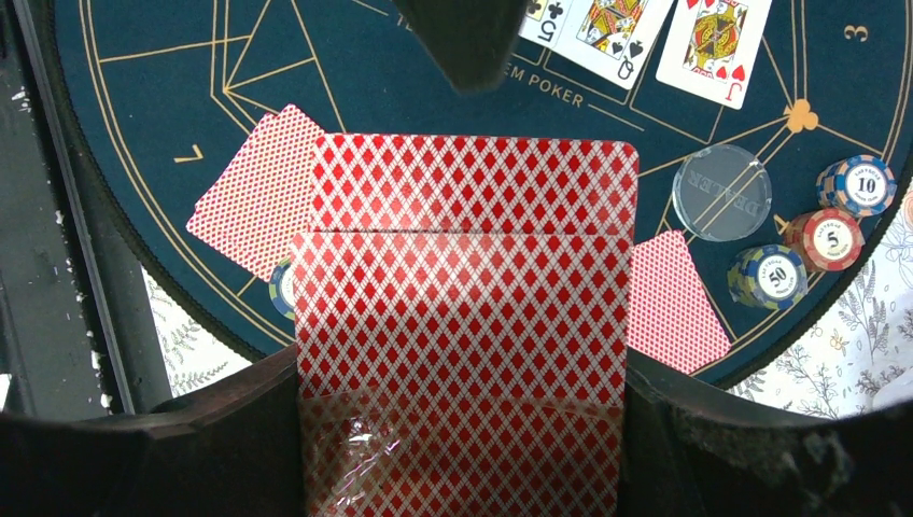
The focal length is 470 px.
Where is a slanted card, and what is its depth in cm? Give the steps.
Location: (717, 26)
Endpoints: (670, 30), (756, 55)
Span in the image = sqrt((756 - 670)^2 + (55 - 30)^2) = 90 px
Real span ≈ 6.2 cm
Distance = focal length * real span / span in the image = 470 * 6.2 / 90 = 32.4 cm
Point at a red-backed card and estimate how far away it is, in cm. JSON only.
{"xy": [676, 333], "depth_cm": 30.1}
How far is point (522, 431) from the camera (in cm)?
8.8
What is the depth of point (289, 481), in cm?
8.7
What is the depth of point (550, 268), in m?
0.085
